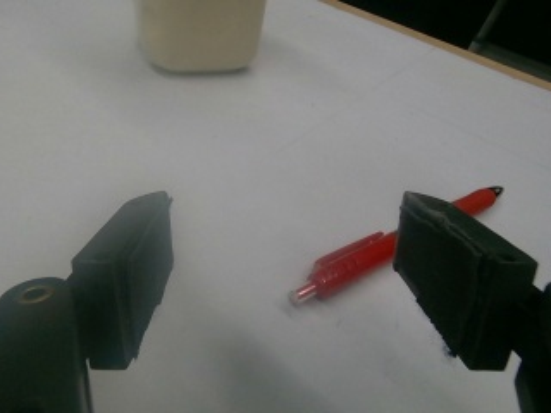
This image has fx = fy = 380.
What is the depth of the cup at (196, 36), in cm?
25.8
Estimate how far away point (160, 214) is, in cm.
8.9
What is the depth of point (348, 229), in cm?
17.8
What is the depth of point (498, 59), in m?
1.40
